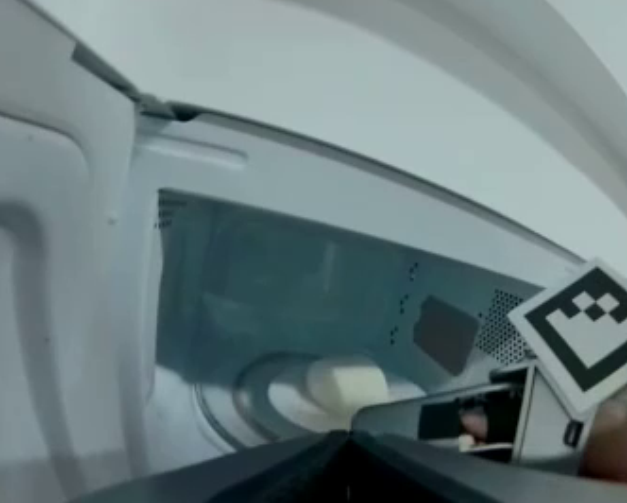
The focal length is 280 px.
- How far does pixel (x=414, y=97) lie from the point of view of this shot? Answer in mm.
- Approx. 480 mm
- What's the straight distance from pixel (x=216, y=328) over to pixel (x=558, y=65)? Answer in mm.
- Approx. 869 mm
- Work out how far pixel (x=505, y=152) is from the camera's viewpoint. Answer in mm.
- Approx. 536 mm
- Estimate, in the real 3D scene, the distance from pixel (x=505, y=152) to pixel (x=544, y=78). Answer in mm.
- Approx. 265 mm
